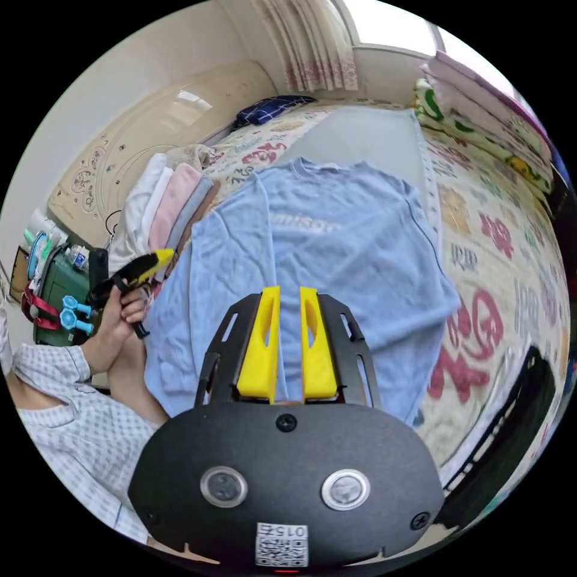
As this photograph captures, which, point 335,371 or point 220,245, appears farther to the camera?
point 220,245

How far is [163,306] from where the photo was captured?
16.84 inches

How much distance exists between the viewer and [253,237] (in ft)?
1.304

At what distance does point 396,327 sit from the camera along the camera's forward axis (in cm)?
23.0

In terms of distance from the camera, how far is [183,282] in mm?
431

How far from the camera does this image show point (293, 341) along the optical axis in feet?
0.944

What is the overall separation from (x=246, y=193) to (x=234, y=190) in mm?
159

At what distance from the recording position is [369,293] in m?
0.274

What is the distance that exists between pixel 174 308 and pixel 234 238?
0.255 m

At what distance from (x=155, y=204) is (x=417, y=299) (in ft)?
2.355

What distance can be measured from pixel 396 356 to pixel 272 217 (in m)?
0.411

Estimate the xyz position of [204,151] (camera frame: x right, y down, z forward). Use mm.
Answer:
(-461, -808, 697)

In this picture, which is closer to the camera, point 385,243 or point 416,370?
point 416,370

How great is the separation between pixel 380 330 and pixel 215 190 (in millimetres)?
740

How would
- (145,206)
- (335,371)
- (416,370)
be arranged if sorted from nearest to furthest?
(335,371)
(416,370)
(145,206)

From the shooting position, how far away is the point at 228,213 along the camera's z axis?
0.458 metres

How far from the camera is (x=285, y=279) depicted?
333 millimetres

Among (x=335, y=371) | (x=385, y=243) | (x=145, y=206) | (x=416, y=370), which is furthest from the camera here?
(x=145, y=206)

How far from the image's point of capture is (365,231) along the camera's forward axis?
315 millimetres

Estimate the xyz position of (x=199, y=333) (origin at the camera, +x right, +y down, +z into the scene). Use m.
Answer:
(-0.187, 0.086, 0.334)

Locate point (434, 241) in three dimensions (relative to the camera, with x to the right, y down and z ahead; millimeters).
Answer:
(290, -101, 246)

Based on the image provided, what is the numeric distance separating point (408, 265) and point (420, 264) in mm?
24

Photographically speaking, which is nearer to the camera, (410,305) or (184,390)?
(410,305)
